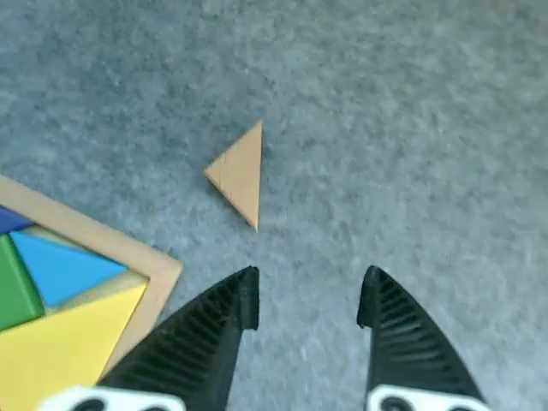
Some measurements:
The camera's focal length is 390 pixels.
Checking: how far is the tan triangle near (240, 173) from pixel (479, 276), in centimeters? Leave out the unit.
12.2

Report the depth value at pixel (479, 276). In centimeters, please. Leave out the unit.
18.3

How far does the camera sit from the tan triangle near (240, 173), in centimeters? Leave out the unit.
16.7

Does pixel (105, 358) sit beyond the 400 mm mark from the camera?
no

